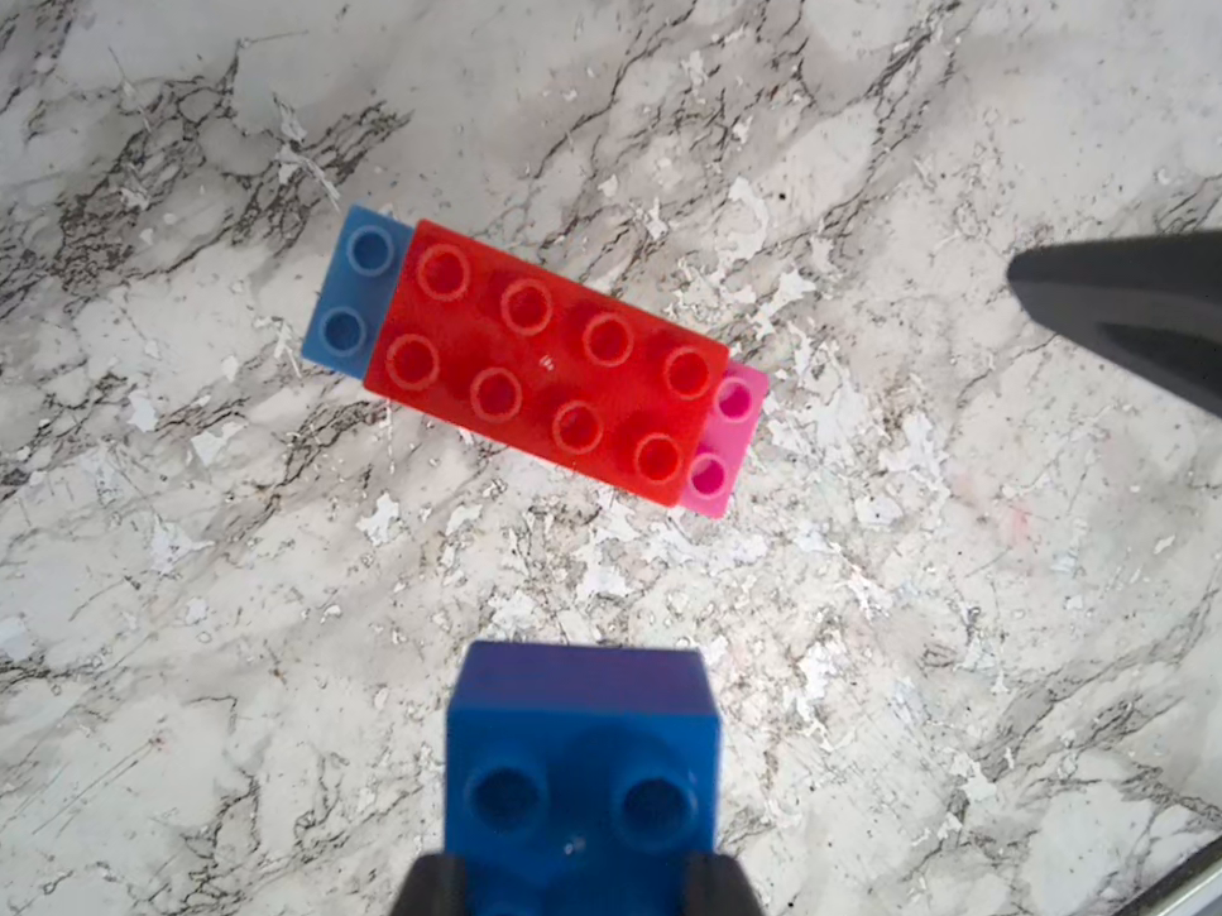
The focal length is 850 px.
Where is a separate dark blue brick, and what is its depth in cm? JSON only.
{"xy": [584, 733], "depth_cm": 8.4}
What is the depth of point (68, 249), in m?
0.277
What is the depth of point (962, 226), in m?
0.310
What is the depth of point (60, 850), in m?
0.287
